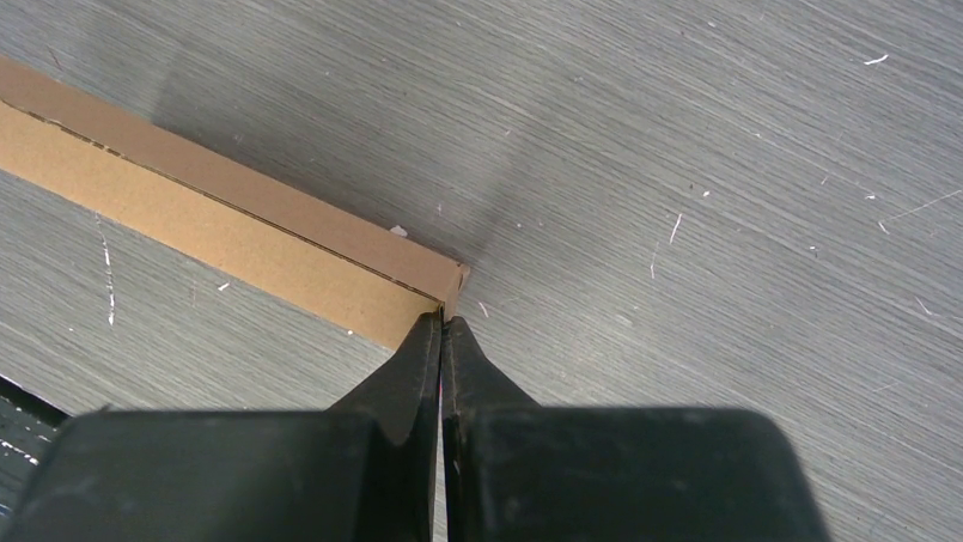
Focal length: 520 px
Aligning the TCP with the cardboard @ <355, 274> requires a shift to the left.
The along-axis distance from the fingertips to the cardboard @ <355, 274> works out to 10 millimeters.
